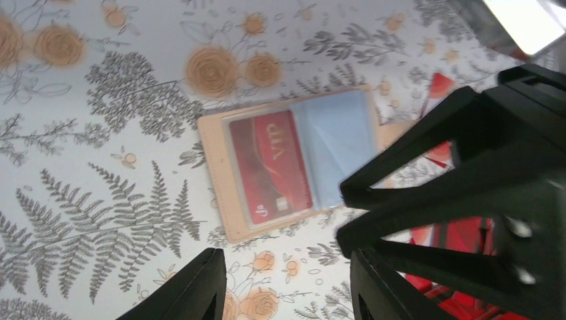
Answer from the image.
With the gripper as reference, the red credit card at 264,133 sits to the left.
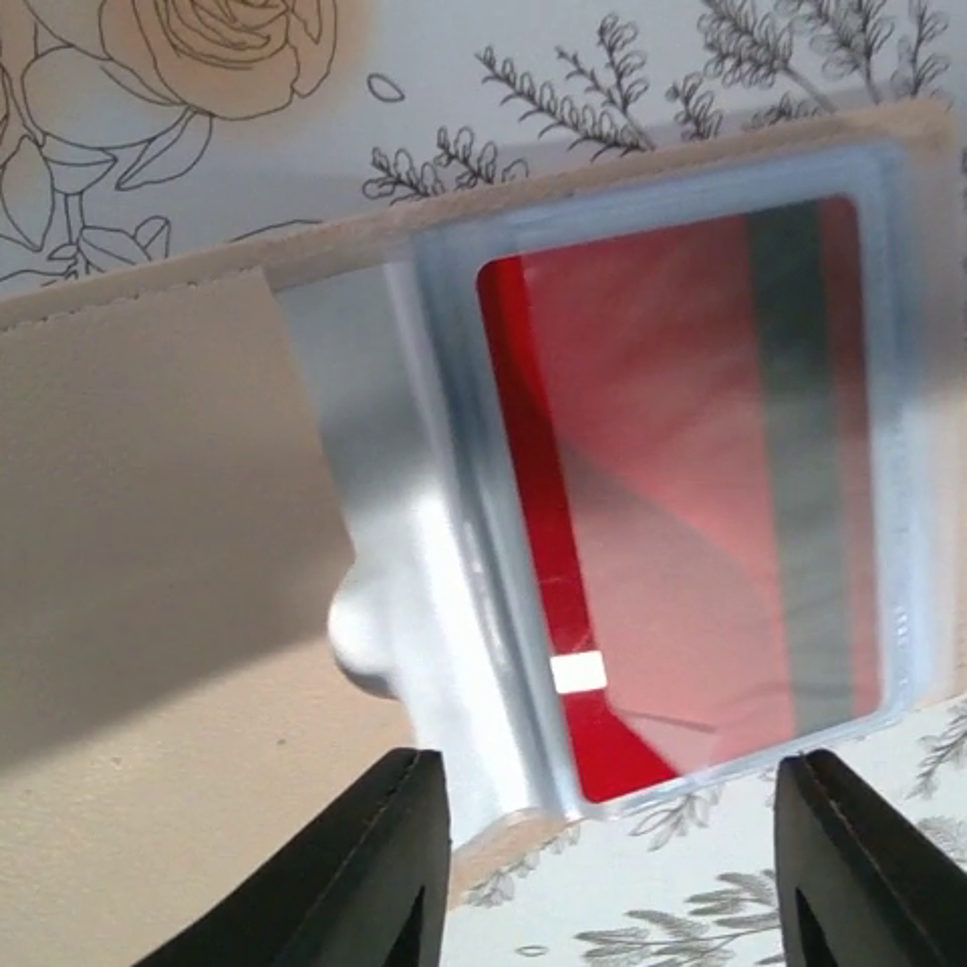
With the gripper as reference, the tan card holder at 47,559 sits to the left.
